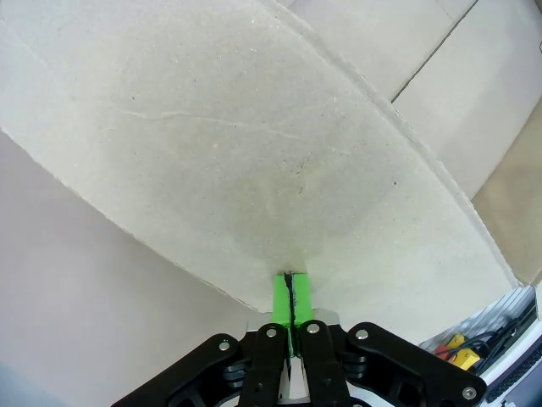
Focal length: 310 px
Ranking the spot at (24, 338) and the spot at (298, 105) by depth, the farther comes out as the spot at (24, 338).
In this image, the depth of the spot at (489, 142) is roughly 0.215 m.
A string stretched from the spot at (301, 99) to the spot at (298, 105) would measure 0.002 m.
